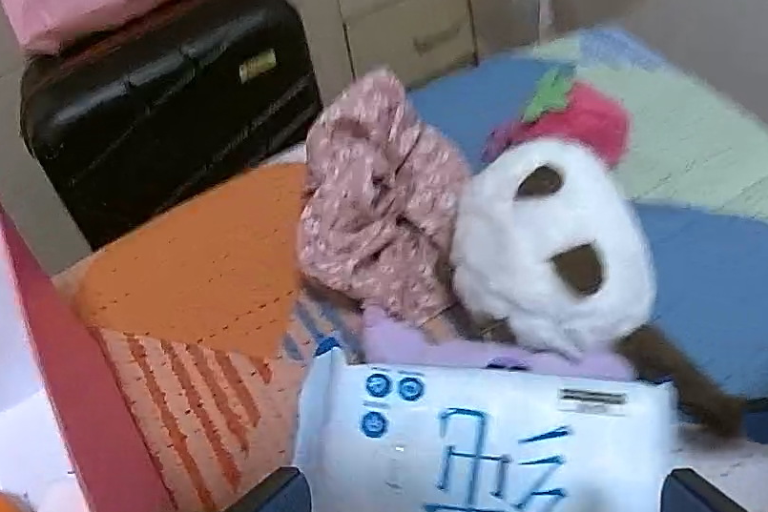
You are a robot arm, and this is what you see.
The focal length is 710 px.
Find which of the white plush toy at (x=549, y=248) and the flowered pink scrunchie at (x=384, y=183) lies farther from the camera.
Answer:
the flowered pink scrunchie
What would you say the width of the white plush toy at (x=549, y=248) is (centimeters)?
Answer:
7 centimeters
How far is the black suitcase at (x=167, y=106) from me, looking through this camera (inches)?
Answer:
28 inches
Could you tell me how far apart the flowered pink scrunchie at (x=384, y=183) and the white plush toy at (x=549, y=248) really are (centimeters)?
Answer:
9 centimeters
